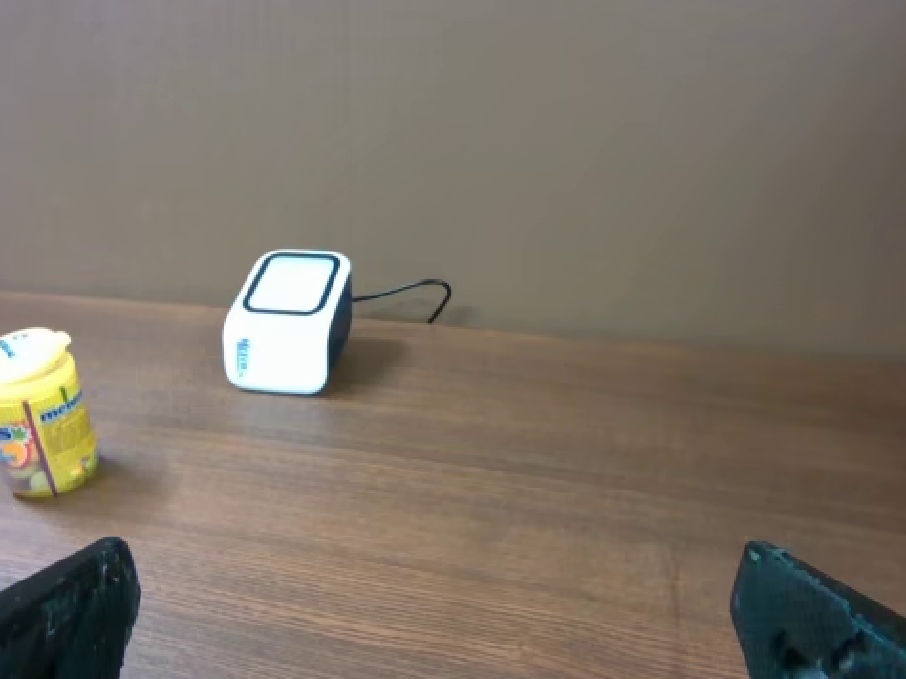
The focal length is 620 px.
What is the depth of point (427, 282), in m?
0.653
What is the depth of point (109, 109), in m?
0.638
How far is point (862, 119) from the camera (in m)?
0.513
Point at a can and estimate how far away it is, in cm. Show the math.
Location: (23, 381)
Endpoints: (11, 334), (52, 495)
Size in the image = sqrt((52 - 11)^2 + (495 - 334)^2) = 166 px
Real size ≈ 10.6 cm
Depth = focal length * real size / size in the image = 620 * 10.6 / 166 = 39.6 cm
